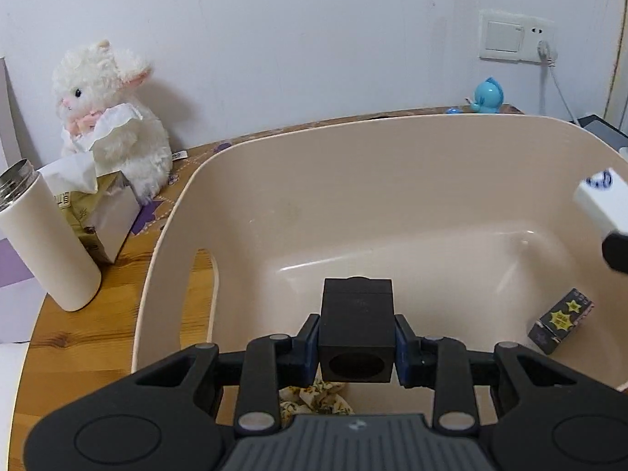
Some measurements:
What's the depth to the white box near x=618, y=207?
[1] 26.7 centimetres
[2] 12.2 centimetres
[2] 12.2 centimetres
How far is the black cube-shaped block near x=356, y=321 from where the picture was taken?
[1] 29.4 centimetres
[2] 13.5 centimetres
[2] 13.5 centimetres
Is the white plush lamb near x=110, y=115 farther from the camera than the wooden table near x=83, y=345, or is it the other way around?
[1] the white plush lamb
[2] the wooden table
[1] the white plush lamb
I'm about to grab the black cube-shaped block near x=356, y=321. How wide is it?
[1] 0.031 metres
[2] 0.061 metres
[1] 0.031 metres
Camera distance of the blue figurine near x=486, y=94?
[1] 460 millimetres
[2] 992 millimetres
[1] 460 millimetres
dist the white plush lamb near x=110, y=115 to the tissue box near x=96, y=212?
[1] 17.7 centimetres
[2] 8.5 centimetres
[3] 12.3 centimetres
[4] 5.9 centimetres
[3] 12.3 centimetres
